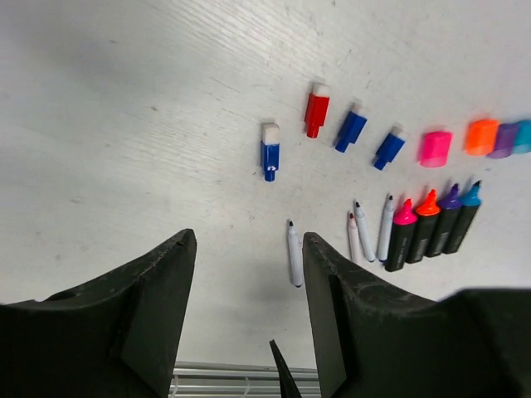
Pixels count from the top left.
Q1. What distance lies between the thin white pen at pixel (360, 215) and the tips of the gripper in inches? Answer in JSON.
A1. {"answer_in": 8.3}

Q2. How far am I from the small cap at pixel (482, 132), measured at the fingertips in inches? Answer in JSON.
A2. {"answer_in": 11.3}

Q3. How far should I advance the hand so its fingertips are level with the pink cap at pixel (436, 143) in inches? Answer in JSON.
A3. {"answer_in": 6.0}

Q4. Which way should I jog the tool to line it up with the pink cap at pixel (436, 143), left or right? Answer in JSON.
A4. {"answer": "right"}

